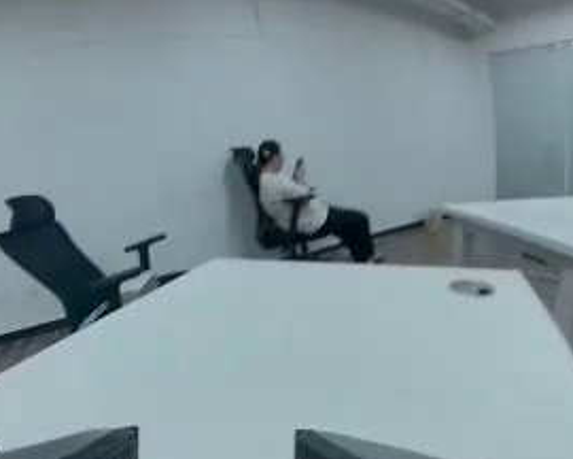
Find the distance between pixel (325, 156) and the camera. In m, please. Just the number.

3.14

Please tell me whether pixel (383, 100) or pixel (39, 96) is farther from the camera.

pixel (383, 100)

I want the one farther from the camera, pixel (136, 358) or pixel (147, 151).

pixel (147, 151)

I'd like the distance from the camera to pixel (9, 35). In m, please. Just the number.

1.63

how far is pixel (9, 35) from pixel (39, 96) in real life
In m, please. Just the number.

0.55

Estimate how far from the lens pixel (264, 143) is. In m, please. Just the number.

2.48

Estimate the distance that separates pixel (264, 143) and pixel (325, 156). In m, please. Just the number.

0.86

